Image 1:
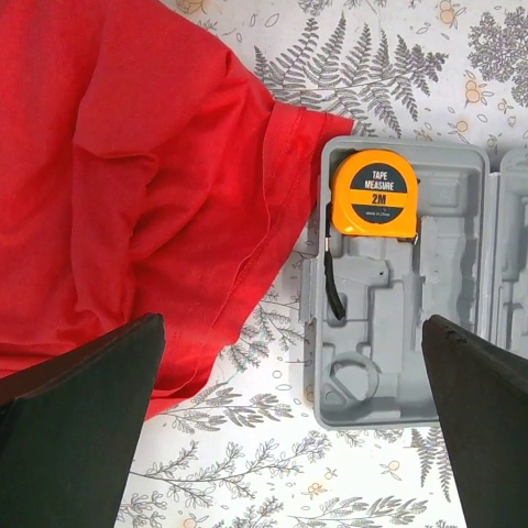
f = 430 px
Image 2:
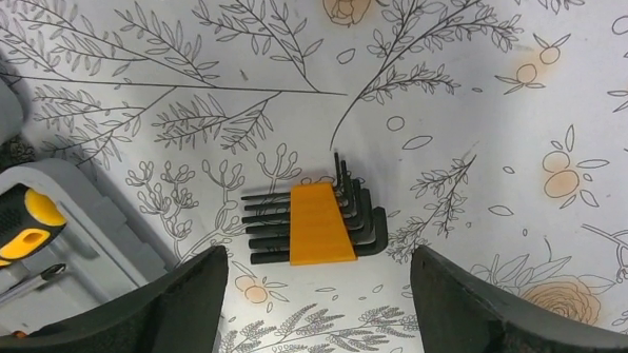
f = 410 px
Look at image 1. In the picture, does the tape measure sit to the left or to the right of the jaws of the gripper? right
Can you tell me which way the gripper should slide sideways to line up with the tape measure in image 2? left
